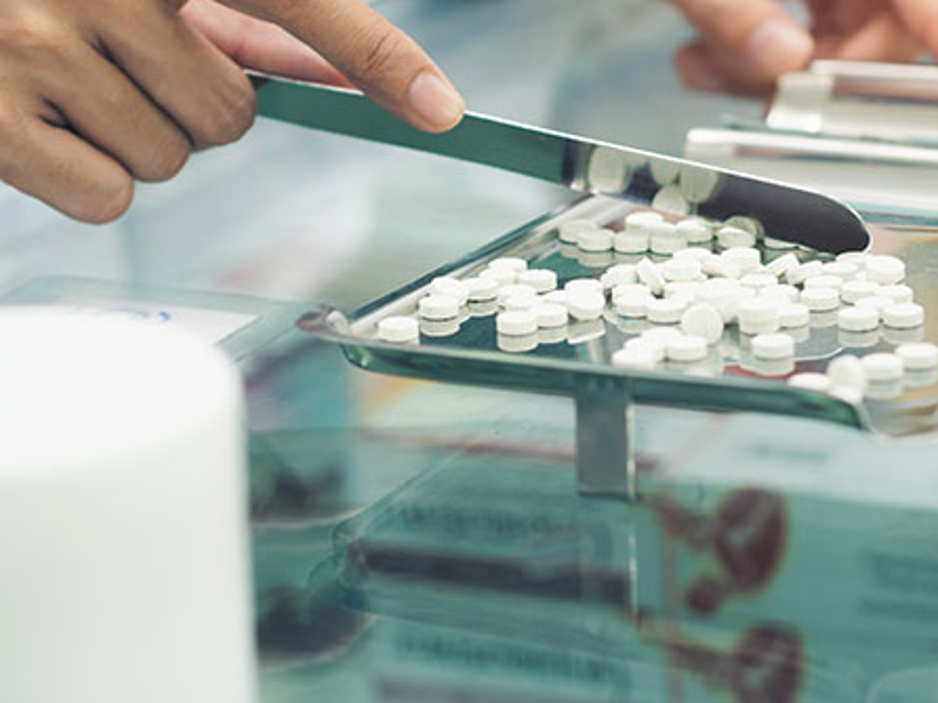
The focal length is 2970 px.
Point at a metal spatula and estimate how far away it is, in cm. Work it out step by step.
Position in the image: (577, 165)
Opposite edges: (257, 93), (867, 232)
Apparent span = sqrt((867 - 257)^2 + (232 - 93)^2) = 626 px
Actual span ≈ 15.5 cm
Distance from the camera = focal length * actual span / apparent span = 2970 * 15.5 / 626 = 73.5 cm
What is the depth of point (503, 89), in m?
0.93
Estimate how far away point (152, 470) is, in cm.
52.1
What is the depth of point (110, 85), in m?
0.75
